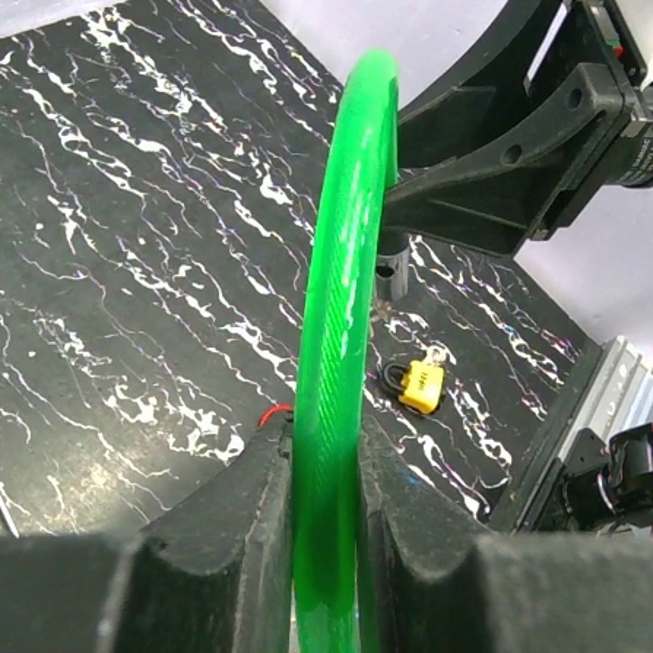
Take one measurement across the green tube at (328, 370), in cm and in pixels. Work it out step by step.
Real size: about 1.2 cm
Opposite edges: (298, 368), (364, 373)
Size in the image = sqrt((364 - 298)^2 + (373 - 368)^2) = 66 px
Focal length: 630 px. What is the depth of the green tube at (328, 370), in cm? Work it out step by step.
Depth = focal length * real size / size in the image = 630 * 1.2 / 66 = 11.5 cm
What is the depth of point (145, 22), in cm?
73.6
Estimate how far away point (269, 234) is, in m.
0.684
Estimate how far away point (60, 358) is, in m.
0.522
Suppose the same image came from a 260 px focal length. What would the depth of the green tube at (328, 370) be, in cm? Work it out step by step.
Depth = focal length * real size / size in the image = 260 * 1.2 / 66 = 4.7 cm
